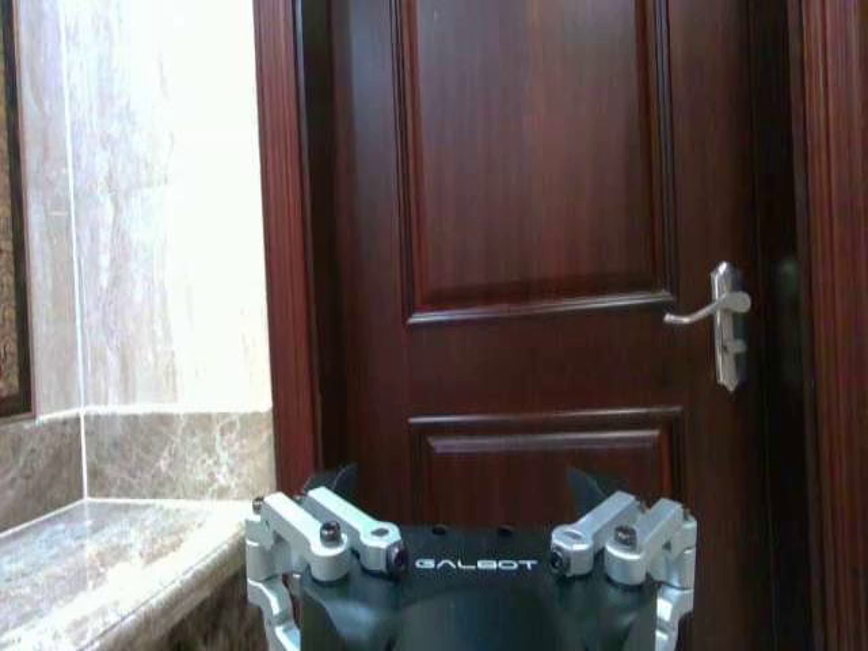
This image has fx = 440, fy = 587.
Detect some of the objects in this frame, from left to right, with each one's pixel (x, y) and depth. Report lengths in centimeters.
- brown wooden door: [525, 190], 70.6 cm
- silver door handle: [728, 308], 61.4 cm

